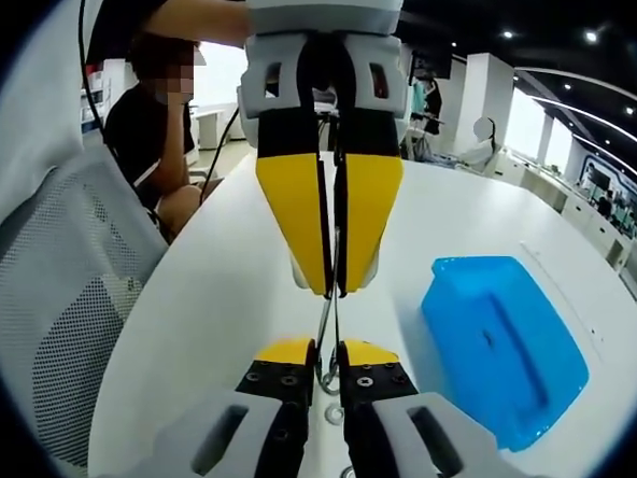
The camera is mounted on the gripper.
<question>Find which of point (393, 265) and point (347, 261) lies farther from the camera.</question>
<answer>point (393, 265)</answer>
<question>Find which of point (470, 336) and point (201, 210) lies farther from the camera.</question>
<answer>point (201, 210)</answer>
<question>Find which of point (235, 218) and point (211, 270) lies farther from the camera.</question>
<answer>point (235, 218)</answer>
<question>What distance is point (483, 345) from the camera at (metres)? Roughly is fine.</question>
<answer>0.10</answer>
